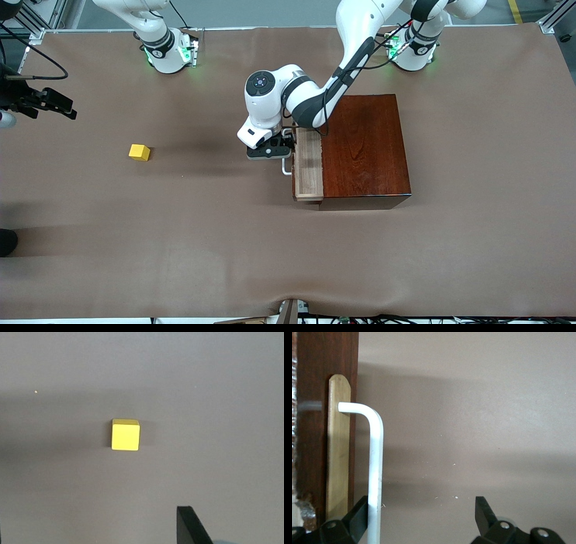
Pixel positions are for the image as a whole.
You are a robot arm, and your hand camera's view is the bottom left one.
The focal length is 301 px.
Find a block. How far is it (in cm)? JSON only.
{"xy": [126, 435], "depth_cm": 54.8}
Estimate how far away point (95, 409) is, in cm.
58.8
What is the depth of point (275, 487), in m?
0.613
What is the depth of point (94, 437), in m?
0.599
